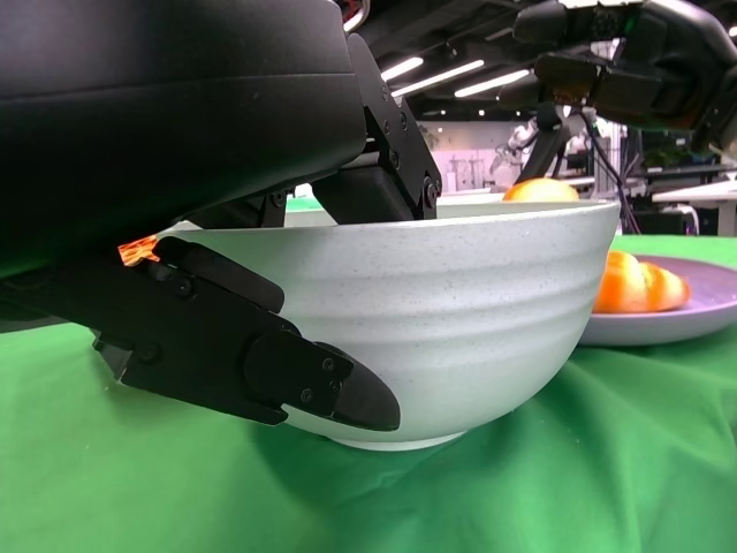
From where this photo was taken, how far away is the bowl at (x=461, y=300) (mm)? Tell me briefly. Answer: Approximately 134 mm.
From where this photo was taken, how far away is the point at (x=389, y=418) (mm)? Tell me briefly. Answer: Approximately 133 mm.
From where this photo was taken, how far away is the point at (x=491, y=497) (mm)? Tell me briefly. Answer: Approximately 159 mm.
